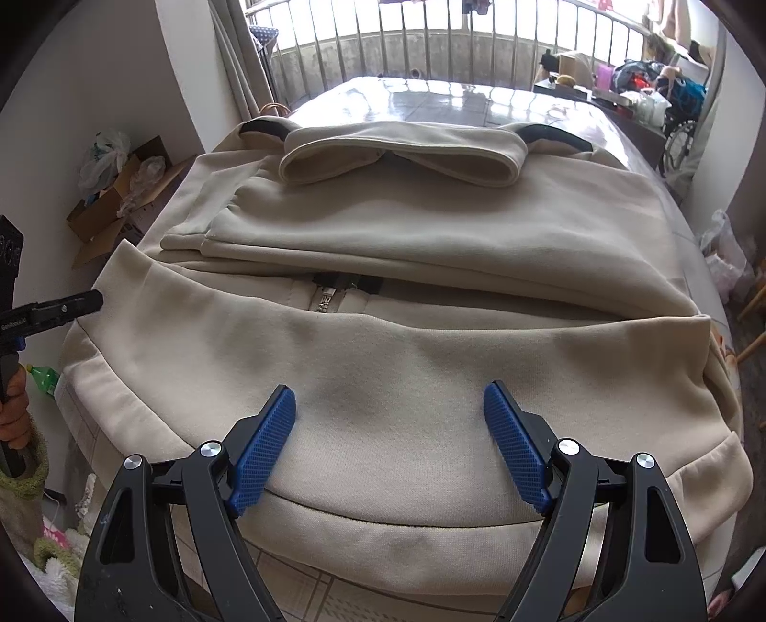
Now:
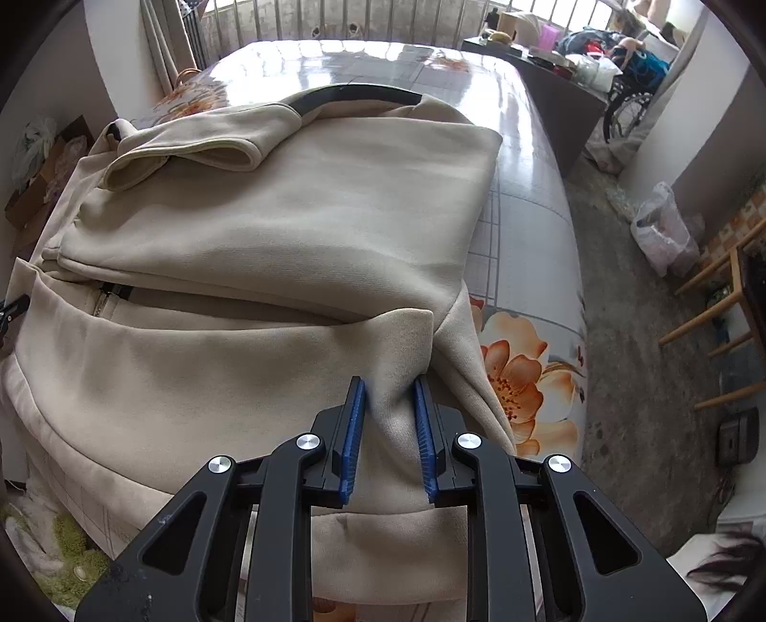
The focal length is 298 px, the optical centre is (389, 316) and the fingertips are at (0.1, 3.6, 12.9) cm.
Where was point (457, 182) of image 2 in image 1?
[655, 220]
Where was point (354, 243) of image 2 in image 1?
[642, 260]
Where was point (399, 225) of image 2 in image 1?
[642, 250]
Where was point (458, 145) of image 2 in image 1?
[637, 190]
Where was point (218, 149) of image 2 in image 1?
[469, 157]
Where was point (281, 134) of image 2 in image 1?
[522, 158]
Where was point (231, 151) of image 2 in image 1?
[487, 162]
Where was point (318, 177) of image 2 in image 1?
[571, 204]
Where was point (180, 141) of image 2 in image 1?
[406, 140]
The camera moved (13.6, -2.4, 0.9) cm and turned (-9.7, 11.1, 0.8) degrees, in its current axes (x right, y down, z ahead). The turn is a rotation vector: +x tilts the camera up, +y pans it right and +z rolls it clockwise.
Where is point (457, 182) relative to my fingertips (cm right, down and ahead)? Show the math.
In image 1: (655, 220)
Lens distortion: too large to triangulate
Depth by eye ≈ 17.1 cm
Right of the camera ≈ 4.3 cm
Down from the camera ≈ -8.4 cm
Offset = (right, down, depth) - fingertips = (4.3, -8.4, 17.1) - (0.1, 3.6, 12.9) = (4.2, -12.0, 4.2) cm
Between the fingers? no
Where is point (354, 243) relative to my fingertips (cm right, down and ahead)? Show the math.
In image 1: (642, 260)
Lens distortion: too large to triangulate
Depth by eye ≈ 13.9 cm
Right of the camera = (x - centre x) * depth / focal length = (354 - 389) * 13.9 / 298 = -1.6 cm
Down from the camera = (y - centre y) * depth / focal length = (243 - 316) * 13.9 / 298 = -3.4 cm
Offset = (right, down, depth) - fingertips = (-1.6, -3.4, 13.9) - (0.1, 3.6, 12.9) = (-1.7, -7.0, 1.0) cm
Between the fingers? no
